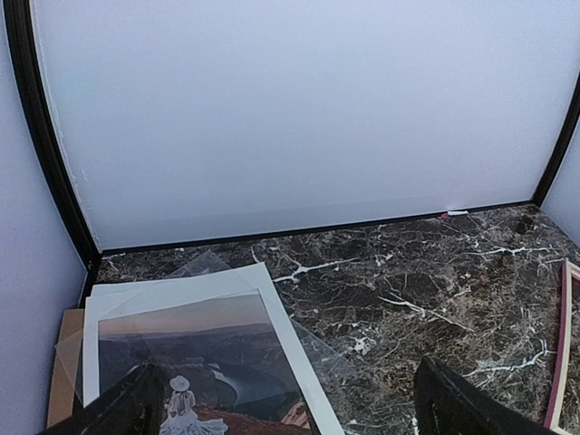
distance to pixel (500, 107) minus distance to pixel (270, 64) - 12 cm
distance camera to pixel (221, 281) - 47 cm
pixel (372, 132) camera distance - 51 cm
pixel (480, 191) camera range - 67 cm
